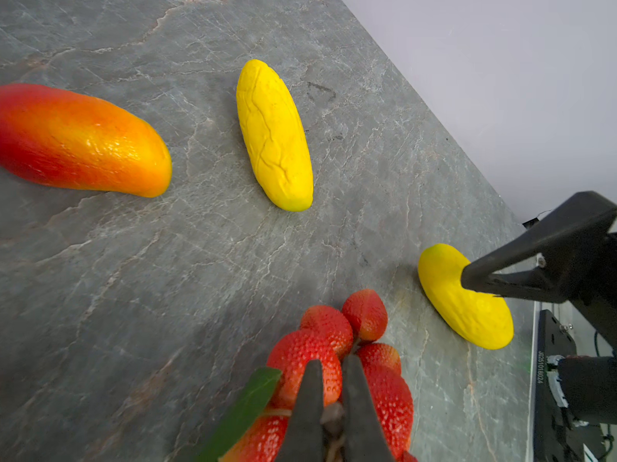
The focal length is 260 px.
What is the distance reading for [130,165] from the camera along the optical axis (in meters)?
0.153

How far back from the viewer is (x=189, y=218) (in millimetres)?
190

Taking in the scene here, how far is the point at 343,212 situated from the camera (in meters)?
0.258

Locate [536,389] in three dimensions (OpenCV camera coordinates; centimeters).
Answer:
(27.0, 17.6, 29.1)

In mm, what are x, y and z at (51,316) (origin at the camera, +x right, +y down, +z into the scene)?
(-128, 40, 141)

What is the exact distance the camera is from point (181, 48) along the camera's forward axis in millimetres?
246

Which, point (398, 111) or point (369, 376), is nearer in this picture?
point (369, 376)

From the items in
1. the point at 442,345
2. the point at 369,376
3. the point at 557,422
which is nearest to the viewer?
the point at 369,376

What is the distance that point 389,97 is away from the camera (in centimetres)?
39.8

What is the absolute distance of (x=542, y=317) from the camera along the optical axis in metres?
0.355

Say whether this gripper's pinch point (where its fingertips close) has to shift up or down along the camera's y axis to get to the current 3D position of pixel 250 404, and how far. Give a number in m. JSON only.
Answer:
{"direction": "down", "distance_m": 0.021}

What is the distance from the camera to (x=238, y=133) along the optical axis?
0.781ft

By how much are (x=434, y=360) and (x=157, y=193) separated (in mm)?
264

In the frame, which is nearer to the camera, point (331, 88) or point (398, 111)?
point (331, 88)

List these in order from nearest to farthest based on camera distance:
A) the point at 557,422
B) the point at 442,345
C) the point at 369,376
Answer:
the point at 369,376 → the point at 442,345 → the point at 557,422

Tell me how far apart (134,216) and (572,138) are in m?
0.588

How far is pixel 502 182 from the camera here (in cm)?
46.4

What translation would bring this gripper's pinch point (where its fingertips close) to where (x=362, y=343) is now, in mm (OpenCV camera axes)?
(34, 27, 94)

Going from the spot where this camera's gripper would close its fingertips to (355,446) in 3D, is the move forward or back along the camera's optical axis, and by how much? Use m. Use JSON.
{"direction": "back", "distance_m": 0.036}

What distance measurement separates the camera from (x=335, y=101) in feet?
1.076

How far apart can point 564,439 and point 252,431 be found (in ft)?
1.172

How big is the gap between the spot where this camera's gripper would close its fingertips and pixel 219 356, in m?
0.095

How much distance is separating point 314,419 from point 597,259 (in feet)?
0.595

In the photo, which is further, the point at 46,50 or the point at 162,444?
the point at 46,50

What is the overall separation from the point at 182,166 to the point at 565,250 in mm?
254

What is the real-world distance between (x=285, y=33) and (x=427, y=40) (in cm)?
26.3

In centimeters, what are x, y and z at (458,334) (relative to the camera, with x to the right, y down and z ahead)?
(15.9, 10.3, 26.6)
